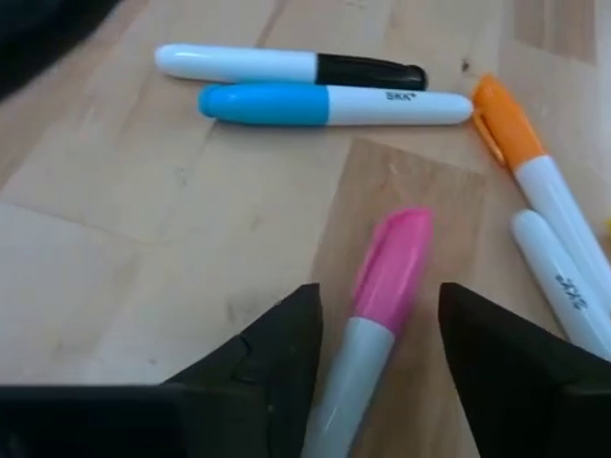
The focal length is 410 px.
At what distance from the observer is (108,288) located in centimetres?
10.6

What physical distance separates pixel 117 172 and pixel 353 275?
2.80 inches

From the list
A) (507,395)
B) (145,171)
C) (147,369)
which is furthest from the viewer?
(145,171)

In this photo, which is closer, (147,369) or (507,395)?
(507,395)

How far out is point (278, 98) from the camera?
0.400 ft

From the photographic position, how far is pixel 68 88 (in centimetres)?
13.0

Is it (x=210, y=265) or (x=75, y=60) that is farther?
(x=75, y=60)

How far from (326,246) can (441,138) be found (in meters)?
0.05

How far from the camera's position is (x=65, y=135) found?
123 mm

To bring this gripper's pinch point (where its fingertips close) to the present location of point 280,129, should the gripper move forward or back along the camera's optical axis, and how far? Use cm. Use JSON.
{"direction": "forward", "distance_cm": 2.1}

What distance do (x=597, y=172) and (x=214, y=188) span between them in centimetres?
12.4

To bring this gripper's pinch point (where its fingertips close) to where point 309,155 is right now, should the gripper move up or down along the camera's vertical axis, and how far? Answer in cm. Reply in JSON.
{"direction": "up", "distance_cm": 4.2}

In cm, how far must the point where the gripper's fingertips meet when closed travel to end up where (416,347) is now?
1.4

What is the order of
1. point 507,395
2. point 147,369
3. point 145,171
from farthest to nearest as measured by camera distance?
1. point 145,171
2. point 147,369
3. point 507,395

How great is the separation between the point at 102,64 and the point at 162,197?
5.3 cm

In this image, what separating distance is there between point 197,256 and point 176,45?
0.225ft

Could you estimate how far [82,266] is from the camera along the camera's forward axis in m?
0.11

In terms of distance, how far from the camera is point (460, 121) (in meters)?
0.13

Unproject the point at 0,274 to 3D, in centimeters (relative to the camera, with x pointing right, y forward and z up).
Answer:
(-7.3, 10.6, -1.1)

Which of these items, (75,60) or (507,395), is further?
(75,60)

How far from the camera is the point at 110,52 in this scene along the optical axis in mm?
137

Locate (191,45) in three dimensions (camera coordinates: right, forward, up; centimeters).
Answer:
(-3.5, 13.1, 5.7)

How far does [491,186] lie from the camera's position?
0.12 meters

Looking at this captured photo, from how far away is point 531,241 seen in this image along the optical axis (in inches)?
4.37

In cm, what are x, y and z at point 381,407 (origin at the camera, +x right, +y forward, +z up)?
(1.8, 9.6, -4.3)

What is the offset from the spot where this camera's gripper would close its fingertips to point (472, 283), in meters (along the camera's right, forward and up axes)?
(0.026, 0.003, 0.005)

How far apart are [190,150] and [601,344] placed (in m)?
0.12
